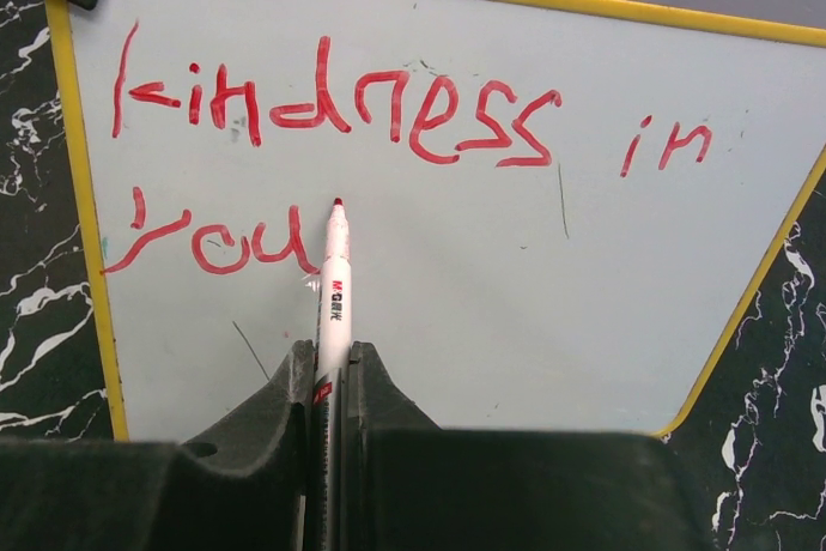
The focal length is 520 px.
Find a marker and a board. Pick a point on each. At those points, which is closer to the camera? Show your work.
Marker: at (334, 274), depth: about 15.6 cm
Board: at (571, 150), depth: about 19.4 cm
Comparison: 15.6 < 19.4
Answer: marker
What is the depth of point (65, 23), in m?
0.147
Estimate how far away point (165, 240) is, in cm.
18.5
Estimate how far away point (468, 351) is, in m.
0.236
